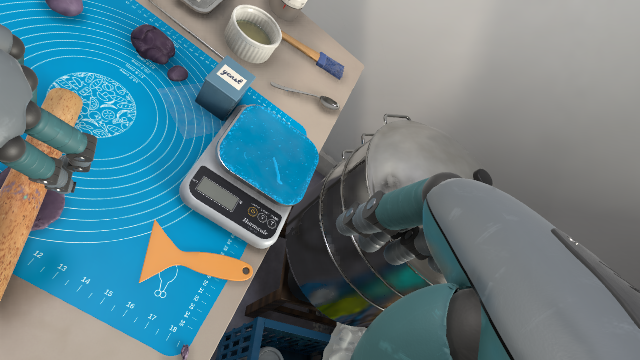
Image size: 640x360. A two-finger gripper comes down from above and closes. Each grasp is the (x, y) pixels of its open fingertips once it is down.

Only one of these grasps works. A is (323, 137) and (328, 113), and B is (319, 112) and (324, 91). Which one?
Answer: B

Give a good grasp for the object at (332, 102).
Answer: [[310, 94], [345, 112]]

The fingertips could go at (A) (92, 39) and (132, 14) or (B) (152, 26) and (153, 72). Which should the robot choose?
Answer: B

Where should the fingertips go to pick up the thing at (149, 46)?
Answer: [[128, 31], [173, 64]]

